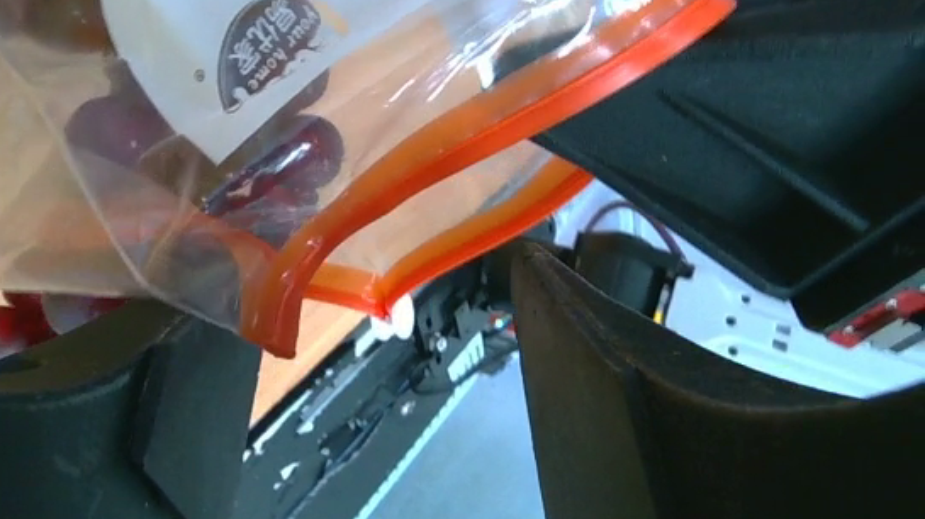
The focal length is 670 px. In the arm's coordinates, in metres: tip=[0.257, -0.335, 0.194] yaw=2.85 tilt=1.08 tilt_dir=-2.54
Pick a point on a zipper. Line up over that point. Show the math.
Zipper: at (518, 126)
Spot straight below the gripper: (50, 172)
Error right in the image ≈ -0.022 m, ignoring height (the point only appears right of the landing spot because of the viewpoint)
Error up in the image ≈ 0.031 m
Image right, in the arm's axes = (cos(yaw), sin(yaw)) = (cos(2.85), sin(2.85)) = (-0.958, 0.287)
Image up, in the arm's axes = (-sin(yaw), cos(yaw)) = (-0.287, -0.958)
Move = error right * image right + error up * image up = -0.022 * (-0.958, 0.287) + 0.031 * (-0.287, -0.958) = (0.012, -0.036) m
Goal = tip + move = (0.257, -0.335) + (0.012, -0.036) = (0.269, -0.371) m
Distance to move = sqrt(0.012^2 + (-0.036)^2) = 0.038 m
Lined up to begin with (within 0.02 m)? 0.038 >= 0.02, so no
